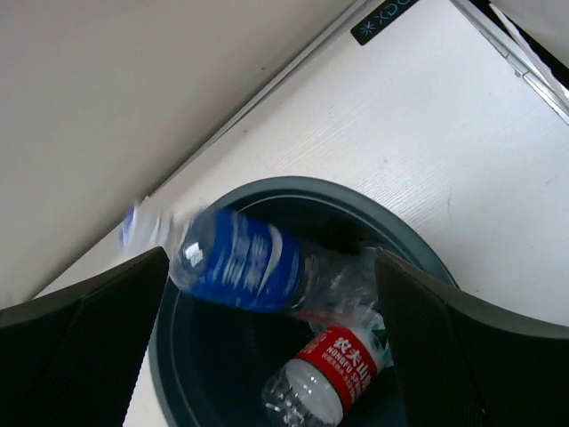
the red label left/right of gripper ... right
